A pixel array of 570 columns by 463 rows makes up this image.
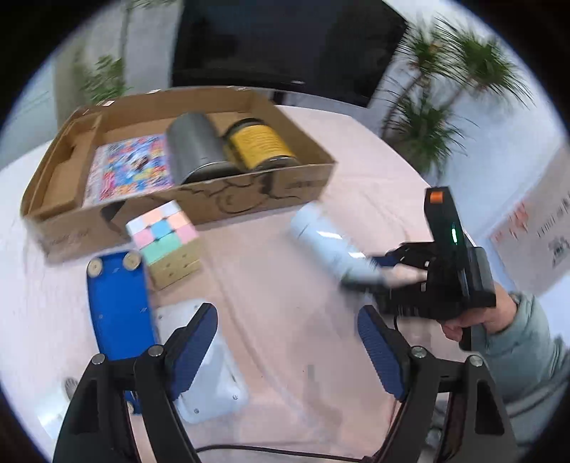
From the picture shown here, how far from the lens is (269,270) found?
27.8 cm

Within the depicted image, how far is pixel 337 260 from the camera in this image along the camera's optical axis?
28.0cm

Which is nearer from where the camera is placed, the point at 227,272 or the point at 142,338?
the point at 142,338

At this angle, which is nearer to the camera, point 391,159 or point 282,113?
point 282,113

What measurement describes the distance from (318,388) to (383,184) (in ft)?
1.607

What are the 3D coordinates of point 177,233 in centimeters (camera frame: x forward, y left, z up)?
(20.2, 10.8, 1.2)

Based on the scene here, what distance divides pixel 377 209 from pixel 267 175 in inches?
10.89

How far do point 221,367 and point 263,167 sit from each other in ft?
0.785

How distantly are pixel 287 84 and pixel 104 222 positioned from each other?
3.089ft

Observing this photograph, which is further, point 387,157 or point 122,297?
point 387,157

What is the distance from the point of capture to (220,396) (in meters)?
0.170

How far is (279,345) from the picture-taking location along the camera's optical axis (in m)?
0.226

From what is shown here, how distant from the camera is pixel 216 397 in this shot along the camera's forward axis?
16.7cm

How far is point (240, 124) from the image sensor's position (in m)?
0.301

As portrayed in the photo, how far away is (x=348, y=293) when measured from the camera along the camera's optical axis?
0.968 ft

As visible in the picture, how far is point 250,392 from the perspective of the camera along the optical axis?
18.7 centimetres

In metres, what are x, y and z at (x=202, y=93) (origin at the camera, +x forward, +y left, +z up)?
(0.392, 0.193, 0.353)

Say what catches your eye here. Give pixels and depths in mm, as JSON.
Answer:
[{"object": "cardboard box", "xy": [249, 199], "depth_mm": 287}, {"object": "yellow-labelled jar", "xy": [260, 142], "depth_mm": 279}, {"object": "silver can", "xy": [196, 146], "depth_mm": 245}, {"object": "pastel cube", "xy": [162, 232], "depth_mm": 197}, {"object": "bottle", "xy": [328, 246], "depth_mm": 286}, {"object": "colourful puzzle box", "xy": [132, 171], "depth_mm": 233}]
